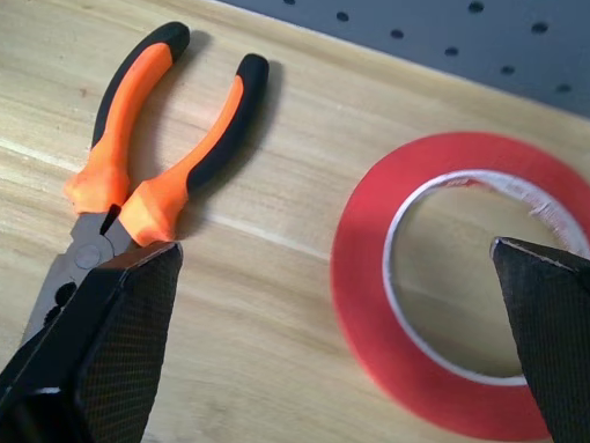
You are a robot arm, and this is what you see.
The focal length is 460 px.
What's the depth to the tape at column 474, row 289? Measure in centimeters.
16.9 cm
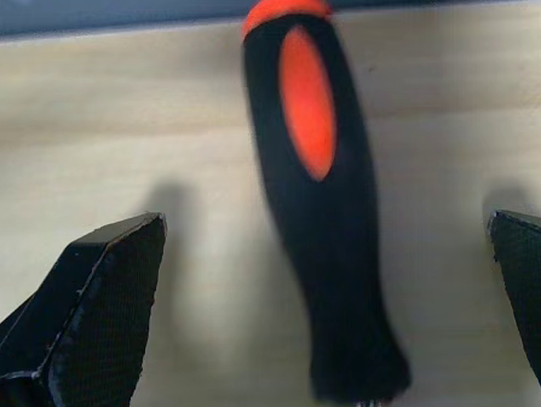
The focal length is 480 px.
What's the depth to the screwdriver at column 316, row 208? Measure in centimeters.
9.5 cm
